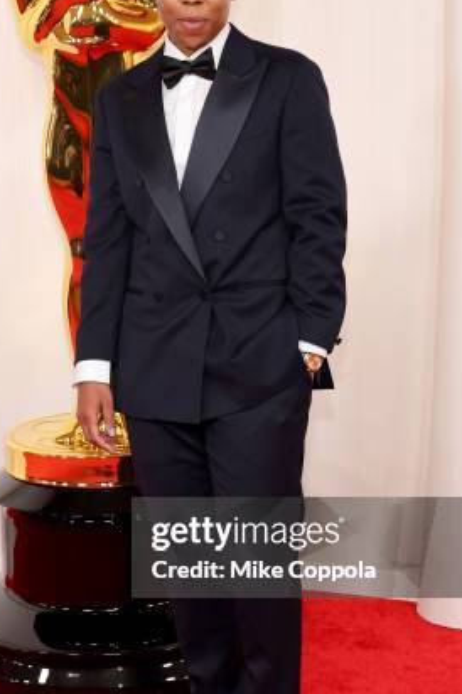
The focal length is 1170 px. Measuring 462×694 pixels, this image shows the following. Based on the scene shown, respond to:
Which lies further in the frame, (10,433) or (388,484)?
(388,484)

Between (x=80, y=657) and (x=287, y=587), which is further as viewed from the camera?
(x=80, y=657)

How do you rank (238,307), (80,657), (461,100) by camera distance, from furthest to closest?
(461,100) > (80,657) > (238,307)

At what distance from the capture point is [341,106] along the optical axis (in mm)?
3356

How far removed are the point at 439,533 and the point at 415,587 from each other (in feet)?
0.80

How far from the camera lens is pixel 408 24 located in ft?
10.8

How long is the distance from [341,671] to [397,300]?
1120mm

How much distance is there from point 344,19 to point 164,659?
185 centimetres

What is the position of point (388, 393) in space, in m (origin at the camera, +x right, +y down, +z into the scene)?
(0.46, 0.14, 3.41)

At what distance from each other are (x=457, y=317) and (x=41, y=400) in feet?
4.04

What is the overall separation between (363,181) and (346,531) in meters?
1.03

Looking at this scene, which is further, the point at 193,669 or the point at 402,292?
the point at 402,292

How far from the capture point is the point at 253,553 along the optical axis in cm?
206

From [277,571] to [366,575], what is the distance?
139 cm

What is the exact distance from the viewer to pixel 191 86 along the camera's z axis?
207 cm

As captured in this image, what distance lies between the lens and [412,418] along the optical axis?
3.40 meters

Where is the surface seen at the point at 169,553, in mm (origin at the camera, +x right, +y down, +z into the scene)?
(-113, 380, 2142)

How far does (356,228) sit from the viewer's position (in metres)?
3.38

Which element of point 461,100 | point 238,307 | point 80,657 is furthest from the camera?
point 461,100

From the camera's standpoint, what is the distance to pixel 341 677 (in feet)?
8.85

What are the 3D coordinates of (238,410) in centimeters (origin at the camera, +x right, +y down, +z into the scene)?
(1, 11, 198)

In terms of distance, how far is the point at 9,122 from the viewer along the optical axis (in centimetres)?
332

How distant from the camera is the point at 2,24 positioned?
3.29m
